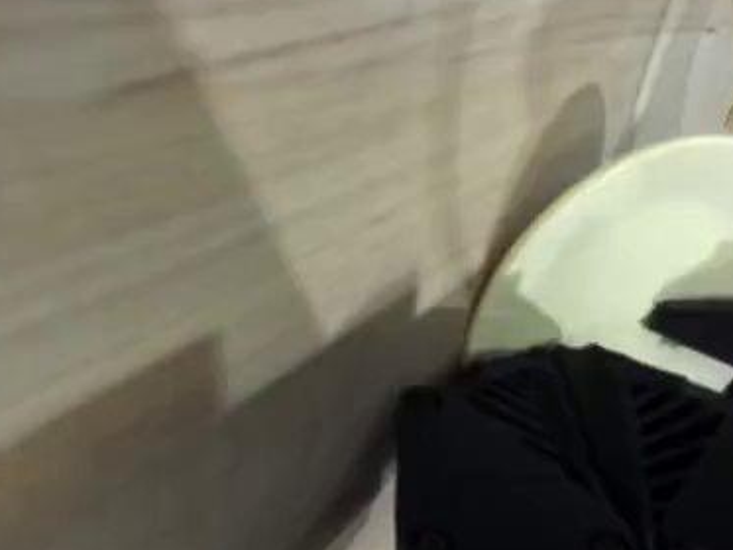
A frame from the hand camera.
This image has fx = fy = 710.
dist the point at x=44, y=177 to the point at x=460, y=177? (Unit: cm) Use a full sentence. The segment joining the point at x=44, y=177 and the point at x=460, y=177 has a length of 9.5 centimetres.
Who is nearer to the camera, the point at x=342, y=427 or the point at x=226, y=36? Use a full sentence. For the point at x=342, y=427 versus the point at x=226, y=36, closer to the camera is the point at x=226, y=36.
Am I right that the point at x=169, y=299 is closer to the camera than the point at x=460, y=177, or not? Yep.
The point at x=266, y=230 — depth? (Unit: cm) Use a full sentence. Looking through the camera, the point at x=266, y=230 is about 9.7 centimetres away.
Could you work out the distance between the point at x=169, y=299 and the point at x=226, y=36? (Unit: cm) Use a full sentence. Going straight from the point at x=169, y=299 to the point at x=226, y=36 covers 3.1 centimetres.
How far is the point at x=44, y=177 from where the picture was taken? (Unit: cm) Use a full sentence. Judging by eye, the point at x=44, y=177 is 6.6 centimetres from the camera.
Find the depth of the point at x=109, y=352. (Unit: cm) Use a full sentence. Seen from the camera, the point at x=109, y=352 lies at a depth of 8.0 centimetres.
